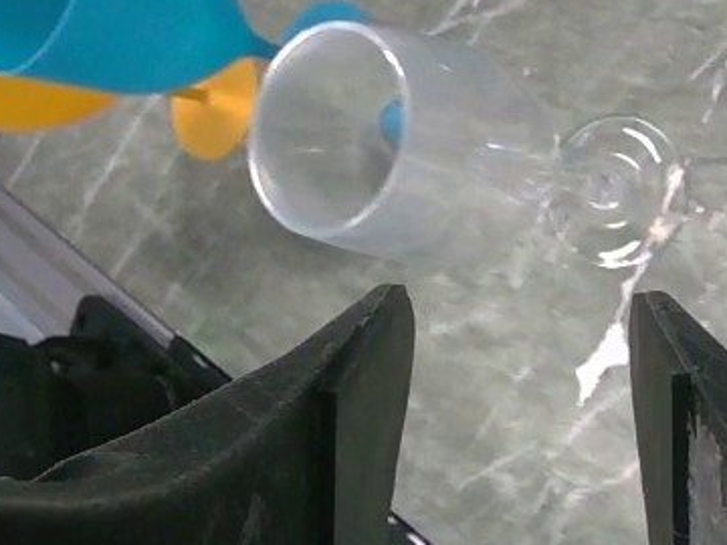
Of pixel (200, 491) and pixel (114, 412), which one is farther from the camera?
(1) pixel (114, 412)
(2) pixel (200, 491)
-> 1
how much farther is pixel (59, 441) compared to pixel (400, 53)
(1) 11.1 centimeters
(2) 23.9 centimeters
(3) 5.2 centimeters
(4) 51.6 centimeters
-> 2
How far off is pixel (85, 323) from whoever took this picture?
(1) 115.1 centimeters
(2) 61.5 centimeters
-> 2
